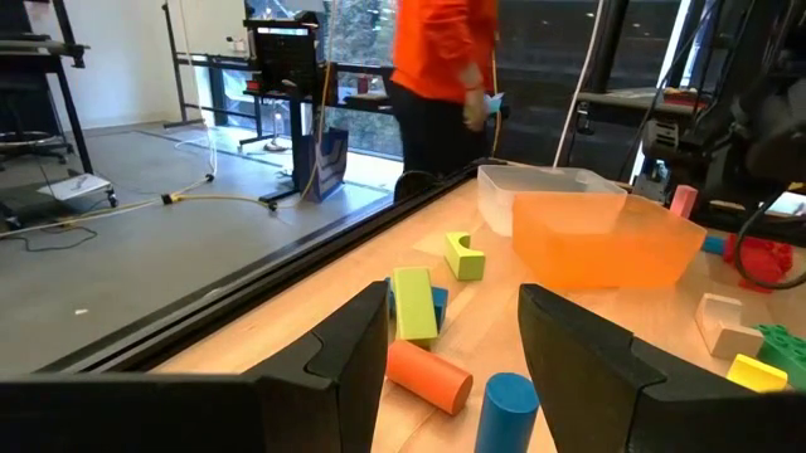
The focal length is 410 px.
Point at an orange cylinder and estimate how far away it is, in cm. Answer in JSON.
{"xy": [435, 379], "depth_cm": 27.5}
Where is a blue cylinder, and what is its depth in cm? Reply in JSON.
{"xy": [510, 404], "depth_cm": 21.3}
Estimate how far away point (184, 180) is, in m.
3.135
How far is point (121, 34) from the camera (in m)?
3.745
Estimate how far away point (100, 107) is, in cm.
378.8
